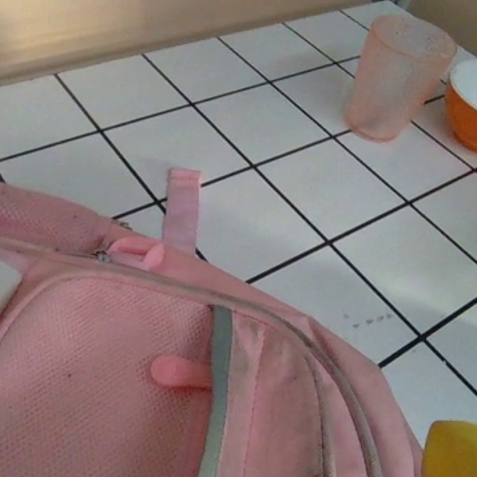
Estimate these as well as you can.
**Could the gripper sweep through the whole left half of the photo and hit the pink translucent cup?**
no

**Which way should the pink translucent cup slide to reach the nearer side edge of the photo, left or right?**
right

